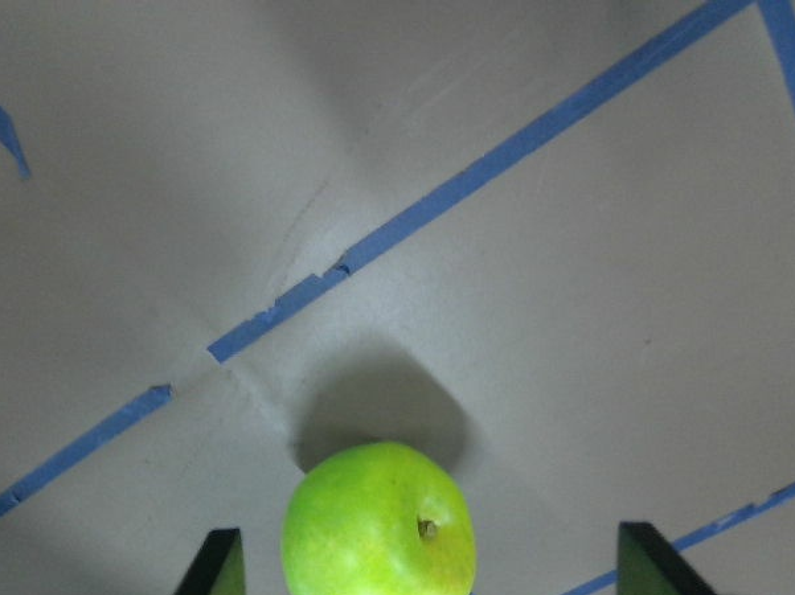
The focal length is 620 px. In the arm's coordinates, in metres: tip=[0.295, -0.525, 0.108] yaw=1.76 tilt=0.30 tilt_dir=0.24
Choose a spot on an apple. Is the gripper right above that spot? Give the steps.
Apple: pixel (376, 534)
Going straight down, the gripper lands at: (403, 343)
Gap right in the picture ~ -0.013 m
Gap up in the picture ~ -0.053 m
Picture right, in the arm's axes = (cos(yaw), sin(yaw)) = (cos(1.76), sin(1.76)) = (-0.188, 0.982)
Picture up, in the arm's axes = (-sin(yaw), cos(yaw)) = (-0.982, -0.188)
Move = gap right * picture right + gap up * picture up = -0.013 * (-0.188, 0.982) + (-0.053) * (-0.982, -0.188) = (0.054, -0.003) m
Goal = tip + move = (0.295, -0.525) + (0.054, -0.003) = (0.349, -0.528) m
Length of the move = sqrt(0.054**2 + (-0.003)**2) = 0.054 m
Lined up (within 0.02 m)? 0.054 >= 0.02, so no
